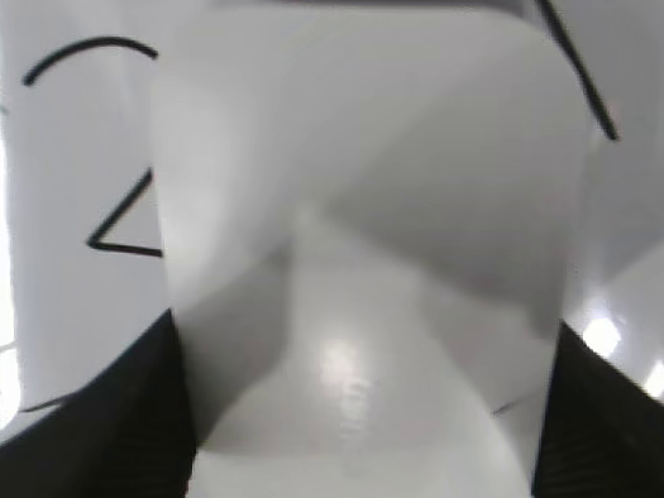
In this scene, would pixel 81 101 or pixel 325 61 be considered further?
pixel 81 101

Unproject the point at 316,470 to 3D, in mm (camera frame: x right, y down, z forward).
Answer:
(-3, 41, 117)

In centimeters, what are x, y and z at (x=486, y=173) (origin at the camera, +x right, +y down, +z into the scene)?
(2.3, -1.1, 8.9)

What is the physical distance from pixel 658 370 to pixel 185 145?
0.351 feet

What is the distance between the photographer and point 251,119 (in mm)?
90

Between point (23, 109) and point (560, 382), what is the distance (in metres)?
0.104

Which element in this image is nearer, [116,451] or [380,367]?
[116,451]

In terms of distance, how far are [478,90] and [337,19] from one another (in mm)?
22

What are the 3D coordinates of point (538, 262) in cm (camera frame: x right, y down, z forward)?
(3.2, 0.2, 9.4)

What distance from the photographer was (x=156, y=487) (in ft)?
0.309

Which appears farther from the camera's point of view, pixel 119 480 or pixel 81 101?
pixel 81 101

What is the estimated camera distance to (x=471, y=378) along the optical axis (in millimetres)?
104

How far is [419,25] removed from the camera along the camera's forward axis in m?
0.082

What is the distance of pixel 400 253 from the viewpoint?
0.313 ft

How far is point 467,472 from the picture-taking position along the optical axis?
0.374 feet

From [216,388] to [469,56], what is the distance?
0.069m

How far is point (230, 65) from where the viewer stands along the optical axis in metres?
0.088

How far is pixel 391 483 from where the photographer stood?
0.384 feet

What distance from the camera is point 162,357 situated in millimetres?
99

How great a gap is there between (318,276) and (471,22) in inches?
1.74

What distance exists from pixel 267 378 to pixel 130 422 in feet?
0.093
